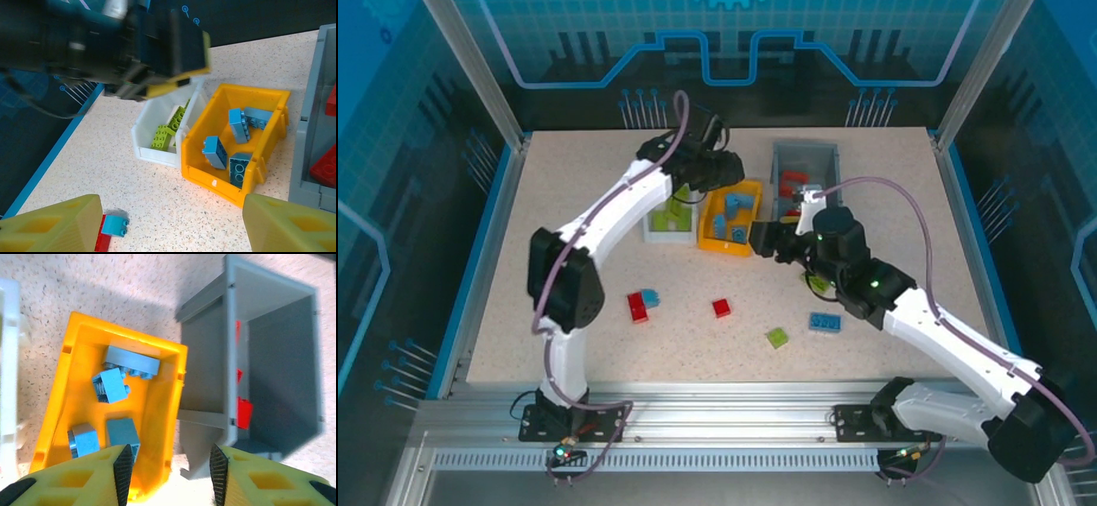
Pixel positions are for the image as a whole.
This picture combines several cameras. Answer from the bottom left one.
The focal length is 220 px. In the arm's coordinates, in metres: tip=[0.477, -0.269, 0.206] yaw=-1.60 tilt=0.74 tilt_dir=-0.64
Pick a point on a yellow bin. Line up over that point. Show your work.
Yellow bin: pixel (164, 410)
Going straight down, the gripper lands at: (98, 421)
Offset right in the picture ~ 0.059 m
Offset up in the picture ~ 0.014 m
Picture right, in the arm's axes = (cos(yaw), sin(yaw)) = (cos(-1.60), sin(-1.60)) = (-0.029, -1.000)
Picture up, in the arm's axes = (-sin(yaw), cos(yaw)) = (1.000, -0.029)
Move = offset right * picture right + offset up * picture up = 0.059 * (-0.029, -1.000) + 0.014 * (1.000, -0.029) = (0.012, -0.059) m
Goal = tip + move = (0.477, -0.269) + (0.012, -0.059) = (0.489, -0.328) m
Distance to move = sqrt(0.012**2 + (-0.059)**2) = 0.060 m
Lined up already (within 0.02 m)? 0.060 >= 0.02, so no
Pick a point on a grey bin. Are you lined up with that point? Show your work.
Grey bin: pixel (205, 376)
Going straight down, the gripper lands at: (98, 421)
Offset right in the picture ~ 0.108 m
Offset up in the picture ~ 0.052 m
Picture right, in the arm's axes = (cos(yaw), sin(yaw)) = (cos(-1.60), sin(-1.60)) = (-0.029, -1.000)
Picture up, in the arm's axes = (-sin(yaw), cos(yaw)) = (1.000, -0.029)
Move = offset right * picture right + offset up * picture up = 0.108 * (-0.029, -1.000) + 0.052 * (1.000, -0.029) = (0.049, -0.110) m
Goal = tip + move = (0.477, -0.269) + (0.049, -0.110) = (0.526, -0.379) m
Distance to move = sqrt(0.049**2 + (-0.110)**2) = 0.120 m
Lined up (within 0.02 m)? 0.120 >= 0.02, so no
